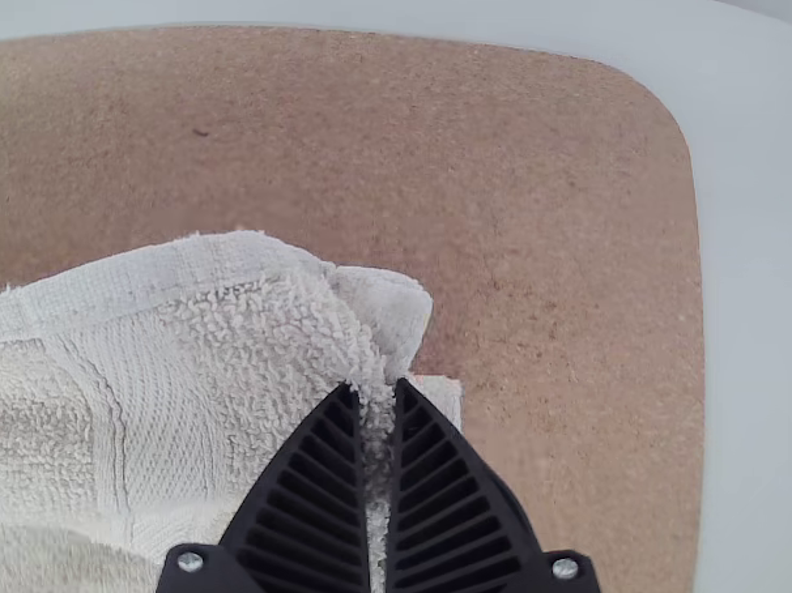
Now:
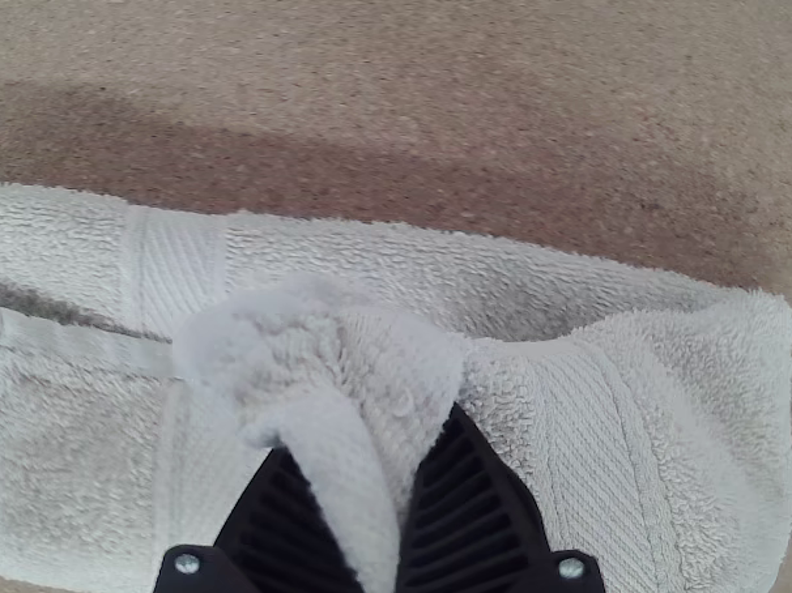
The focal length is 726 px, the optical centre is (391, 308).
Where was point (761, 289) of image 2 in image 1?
hidden
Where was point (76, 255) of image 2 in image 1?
out of view
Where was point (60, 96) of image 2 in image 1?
out of view
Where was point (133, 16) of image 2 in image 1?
out of view
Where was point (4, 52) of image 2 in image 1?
out of view
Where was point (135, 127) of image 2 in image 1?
out of view
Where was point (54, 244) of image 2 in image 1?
out of view
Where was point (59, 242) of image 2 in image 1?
out of view
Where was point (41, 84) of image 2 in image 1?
out of view
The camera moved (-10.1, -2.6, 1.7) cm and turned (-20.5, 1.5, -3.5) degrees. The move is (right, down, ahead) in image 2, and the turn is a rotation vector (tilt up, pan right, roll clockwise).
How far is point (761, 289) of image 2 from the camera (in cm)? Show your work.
Same point in image 1: hidden, so can't triangulate
Depth by eye ≈ 20.3 cm
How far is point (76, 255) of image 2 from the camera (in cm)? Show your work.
Same point in image 1: out of view, so can't triangulate
Depth by eye ≈ 15.8 cm
